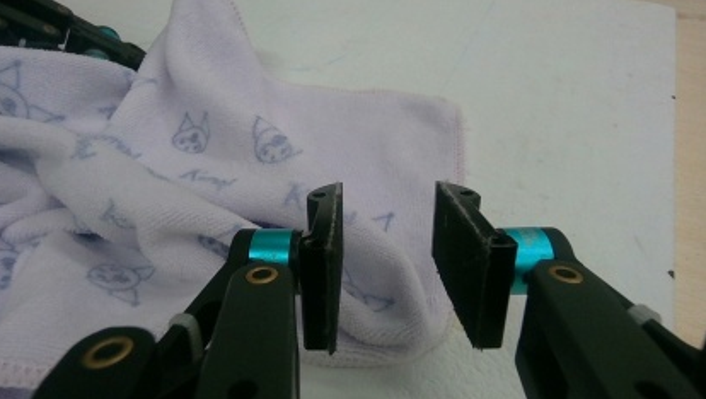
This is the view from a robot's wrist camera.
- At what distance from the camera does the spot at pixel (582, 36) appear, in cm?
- The camera is 26.0 cm from the spot at pixel (582, 36).
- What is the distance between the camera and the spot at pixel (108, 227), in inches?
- It's 5.5 in away.
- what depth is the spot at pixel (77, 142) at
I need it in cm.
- I'd say 16.3 cm.
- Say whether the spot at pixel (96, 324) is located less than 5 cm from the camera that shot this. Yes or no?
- No
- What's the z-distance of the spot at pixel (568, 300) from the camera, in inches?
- 2.4 in, roughly.
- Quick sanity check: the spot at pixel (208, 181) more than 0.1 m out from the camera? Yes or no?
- Yes
